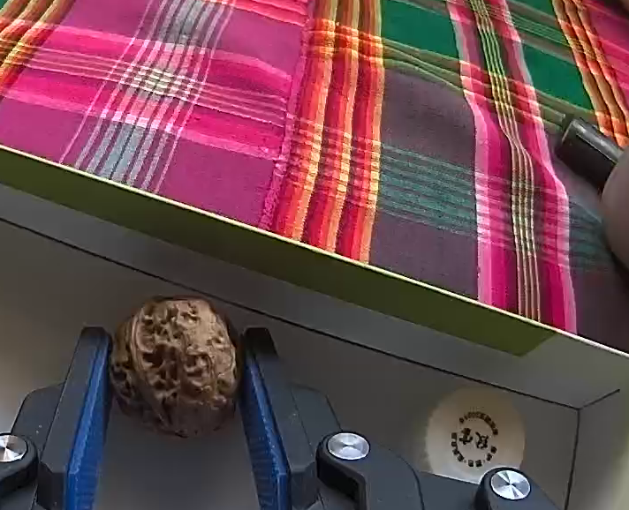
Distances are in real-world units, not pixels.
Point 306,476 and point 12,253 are 10.2 cm apart.
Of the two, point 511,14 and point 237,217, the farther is point 511,14.
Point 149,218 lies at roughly 11.6 cm from the camera.
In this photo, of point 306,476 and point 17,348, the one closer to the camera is point 306,476.
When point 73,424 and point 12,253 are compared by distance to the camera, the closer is point 73,424.
